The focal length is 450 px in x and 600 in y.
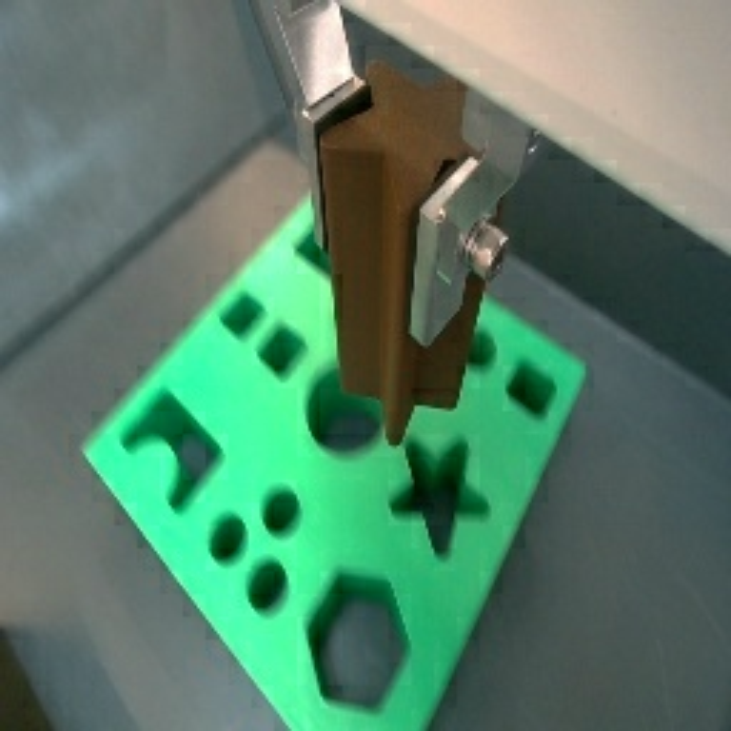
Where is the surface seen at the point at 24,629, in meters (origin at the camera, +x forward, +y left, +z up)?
(0.279, 0.211, -0.126)

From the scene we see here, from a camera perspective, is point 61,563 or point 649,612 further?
point 61,563

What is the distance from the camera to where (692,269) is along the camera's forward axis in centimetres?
30.0

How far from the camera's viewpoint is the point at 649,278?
32.2 centimetres

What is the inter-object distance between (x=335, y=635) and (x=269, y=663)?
5.9 cm

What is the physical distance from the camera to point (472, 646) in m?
0.264

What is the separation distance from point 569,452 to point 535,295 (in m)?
0.110

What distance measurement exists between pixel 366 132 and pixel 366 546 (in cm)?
17.2

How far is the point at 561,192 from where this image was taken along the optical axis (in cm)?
33.5

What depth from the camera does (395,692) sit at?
0.700 feet

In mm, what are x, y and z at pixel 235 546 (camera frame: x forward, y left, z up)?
(273, 75, -84)

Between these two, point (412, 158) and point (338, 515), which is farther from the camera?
point (338, 515)

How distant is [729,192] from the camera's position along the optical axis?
60mm

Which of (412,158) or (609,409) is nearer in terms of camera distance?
(412,158)

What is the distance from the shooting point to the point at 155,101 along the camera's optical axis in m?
0.431

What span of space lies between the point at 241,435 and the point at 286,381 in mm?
39

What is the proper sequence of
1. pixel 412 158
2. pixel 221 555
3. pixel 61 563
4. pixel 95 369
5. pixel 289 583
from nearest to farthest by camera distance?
pixel 412 158 < pixel 289 583 < pixel 221 555 < pixel 61 563 < pixel 95 369

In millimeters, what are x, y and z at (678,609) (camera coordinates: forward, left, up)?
(267, -194, -111)

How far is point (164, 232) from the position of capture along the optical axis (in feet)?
1.404

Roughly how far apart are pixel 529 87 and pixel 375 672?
25.4 cm

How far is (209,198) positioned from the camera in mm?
446

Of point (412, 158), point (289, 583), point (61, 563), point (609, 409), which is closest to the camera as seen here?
point (412, 158)

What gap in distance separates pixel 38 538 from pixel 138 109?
0.298 m
